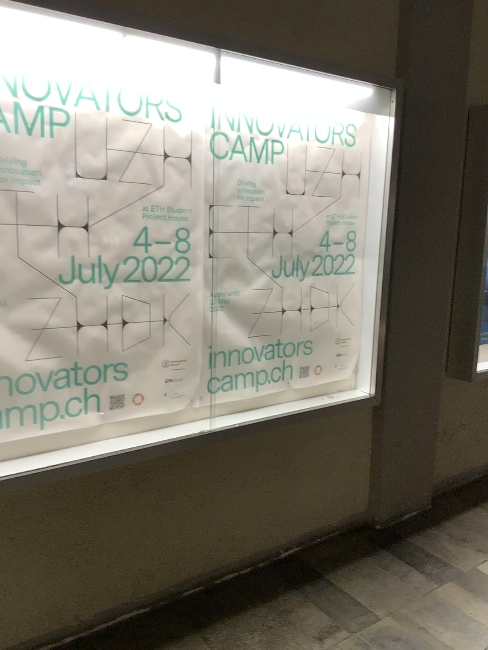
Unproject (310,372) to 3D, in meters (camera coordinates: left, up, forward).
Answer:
(-0.31, -0.22, 2.62)

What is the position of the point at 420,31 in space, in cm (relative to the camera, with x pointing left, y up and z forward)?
(-82, 137, 264)

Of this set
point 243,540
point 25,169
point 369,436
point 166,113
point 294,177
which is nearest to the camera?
point 25,169

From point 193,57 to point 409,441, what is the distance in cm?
219

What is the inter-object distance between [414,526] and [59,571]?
185 centimetres

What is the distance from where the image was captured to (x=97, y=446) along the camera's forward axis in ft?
6.59

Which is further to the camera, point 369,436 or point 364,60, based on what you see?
point 369,436

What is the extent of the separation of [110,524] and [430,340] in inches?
71.5

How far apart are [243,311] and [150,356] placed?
1.47 feet

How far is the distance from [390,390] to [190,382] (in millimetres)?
1197

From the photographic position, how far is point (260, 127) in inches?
88.7

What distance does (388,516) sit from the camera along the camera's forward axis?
311 centimetres

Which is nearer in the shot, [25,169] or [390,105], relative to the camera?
[25,169]

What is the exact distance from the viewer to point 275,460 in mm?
2632

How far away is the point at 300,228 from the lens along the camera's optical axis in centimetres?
245

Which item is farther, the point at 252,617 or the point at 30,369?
the point at 252,617

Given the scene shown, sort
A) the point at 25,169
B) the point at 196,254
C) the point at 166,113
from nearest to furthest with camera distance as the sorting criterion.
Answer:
the point at 25,169, the point at 166,113, the point at 196,254

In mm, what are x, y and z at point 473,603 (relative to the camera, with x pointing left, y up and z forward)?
(-975, -1187, 2417)

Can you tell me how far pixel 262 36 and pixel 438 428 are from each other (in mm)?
2356

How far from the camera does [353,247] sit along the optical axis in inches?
104

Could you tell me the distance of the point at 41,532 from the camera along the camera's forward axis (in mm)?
2024

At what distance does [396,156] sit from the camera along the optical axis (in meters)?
2.63

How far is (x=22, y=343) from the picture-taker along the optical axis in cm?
185
